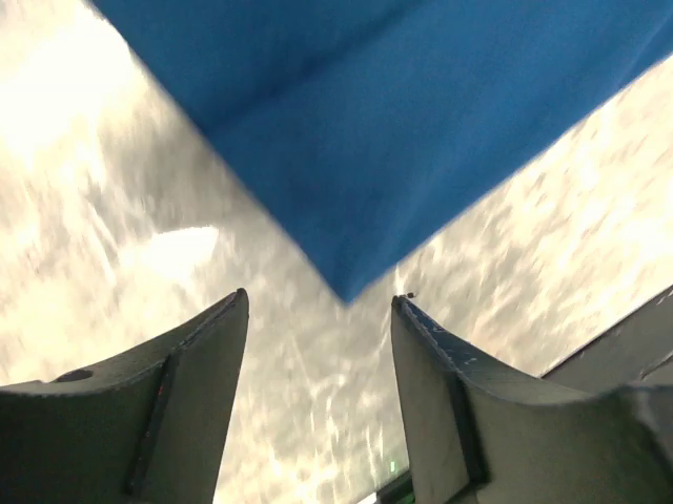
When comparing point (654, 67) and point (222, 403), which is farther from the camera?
point (654, 67)

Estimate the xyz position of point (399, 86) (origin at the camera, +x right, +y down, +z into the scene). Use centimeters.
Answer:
(2.7, -7.2, 17.5)

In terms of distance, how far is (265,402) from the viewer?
241 millimetres

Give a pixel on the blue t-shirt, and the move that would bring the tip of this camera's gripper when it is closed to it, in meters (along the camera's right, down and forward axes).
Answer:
(400, 126), offset (0.035, -0.074, 0.032)

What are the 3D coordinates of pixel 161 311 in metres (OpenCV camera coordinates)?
(-0.083, 0.027, 0.196)

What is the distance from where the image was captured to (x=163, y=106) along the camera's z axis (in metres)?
0.159

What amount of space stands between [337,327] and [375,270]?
0.043 m

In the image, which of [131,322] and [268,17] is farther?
[131,322]

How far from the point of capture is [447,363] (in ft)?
0.281

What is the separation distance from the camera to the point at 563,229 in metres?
0.252

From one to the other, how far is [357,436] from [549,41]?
25.4cm

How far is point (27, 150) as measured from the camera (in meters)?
0.151

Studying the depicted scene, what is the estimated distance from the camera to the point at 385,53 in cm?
16.8

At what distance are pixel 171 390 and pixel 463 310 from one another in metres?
0.208

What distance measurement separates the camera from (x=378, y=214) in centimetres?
19.7

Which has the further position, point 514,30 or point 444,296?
point 444,296

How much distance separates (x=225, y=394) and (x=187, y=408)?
0.099ft

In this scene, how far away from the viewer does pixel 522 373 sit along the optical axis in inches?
3.22
